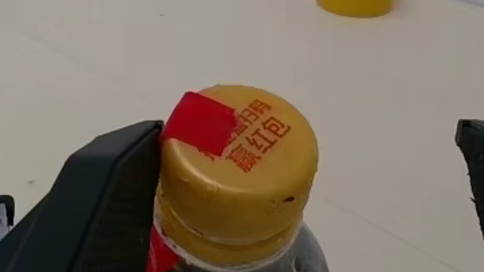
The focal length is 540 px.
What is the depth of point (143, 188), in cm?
8.5
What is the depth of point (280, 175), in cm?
9.3
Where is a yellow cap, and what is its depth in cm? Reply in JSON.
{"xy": [231, 207], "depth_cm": 9.0}
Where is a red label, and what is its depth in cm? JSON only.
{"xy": [162, 259], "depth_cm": 10.4}
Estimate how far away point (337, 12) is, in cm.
55.3
